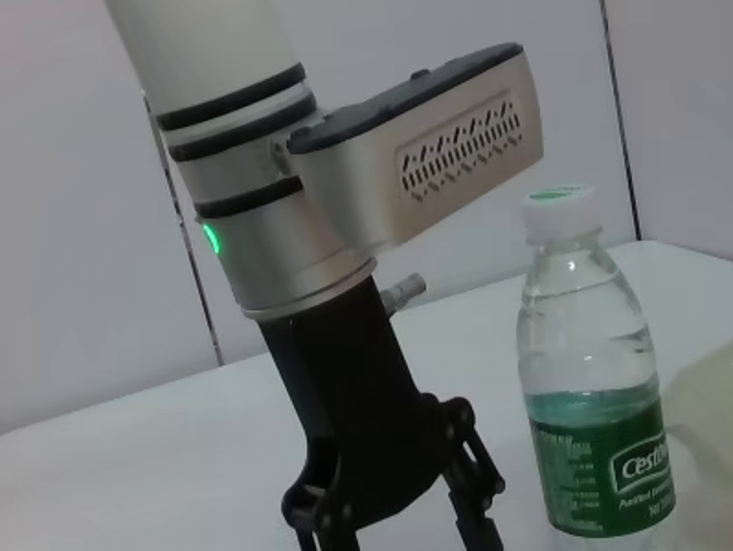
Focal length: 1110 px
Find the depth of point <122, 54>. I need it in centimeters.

I'd estimate 88.5 centimeters.

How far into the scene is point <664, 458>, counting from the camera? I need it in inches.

That's 18.9 inches.

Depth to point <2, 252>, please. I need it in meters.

That's 0.888 meters.

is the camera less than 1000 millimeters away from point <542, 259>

Yes.

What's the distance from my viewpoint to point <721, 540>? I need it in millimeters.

506 millimeters.

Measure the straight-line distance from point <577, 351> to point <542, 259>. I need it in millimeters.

About 42 millimeters apart.

